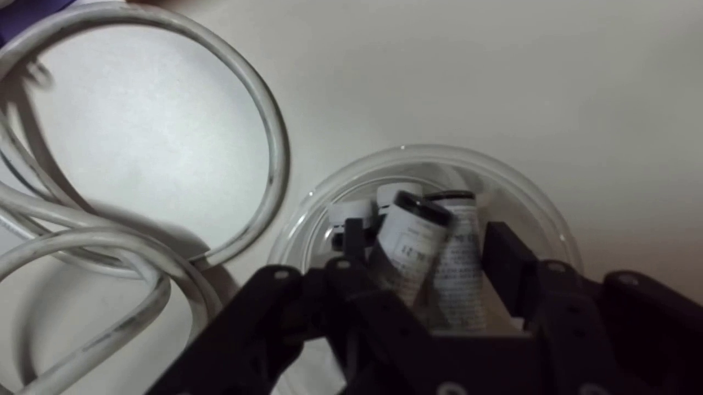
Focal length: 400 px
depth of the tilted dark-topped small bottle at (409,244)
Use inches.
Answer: 6.1 inches
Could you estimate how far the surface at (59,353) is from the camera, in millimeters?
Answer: 211 millimeters
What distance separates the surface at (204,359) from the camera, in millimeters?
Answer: 84 millimeters
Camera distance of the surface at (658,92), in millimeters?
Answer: 217 millimeters
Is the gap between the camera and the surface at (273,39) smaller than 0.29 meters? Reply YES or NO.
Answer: YES
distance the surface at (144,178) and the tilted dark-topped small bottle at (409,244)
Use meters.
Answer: 0.142 meters
